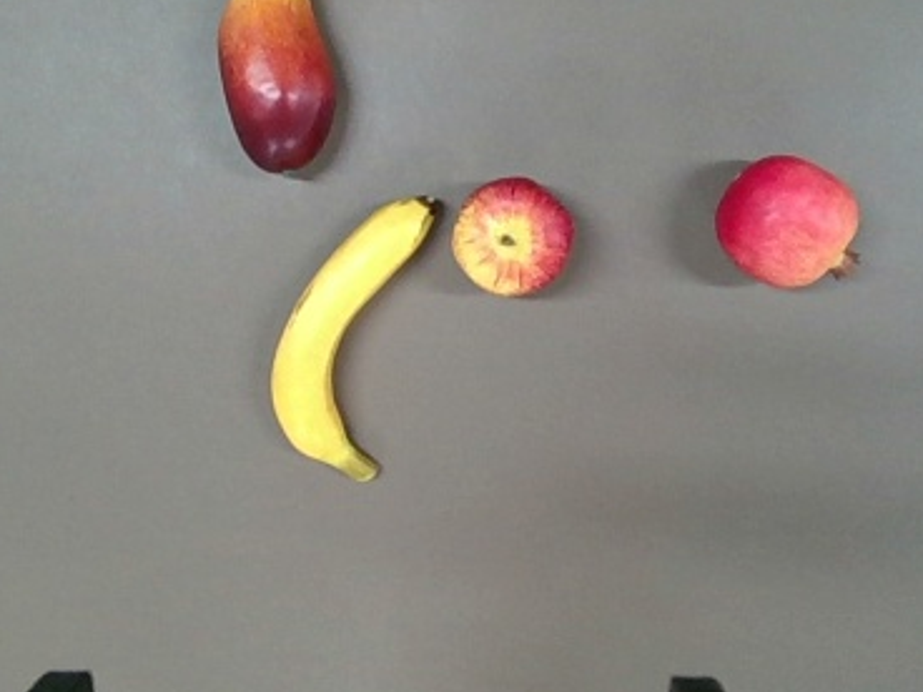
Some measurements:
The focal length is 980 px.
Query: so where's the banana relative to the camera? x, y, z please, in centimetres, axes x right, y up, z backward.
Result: -6.7, 1.6, -62.3
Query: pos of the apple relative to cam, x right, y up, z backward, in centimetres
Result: 4.1, 7.1, -56.8
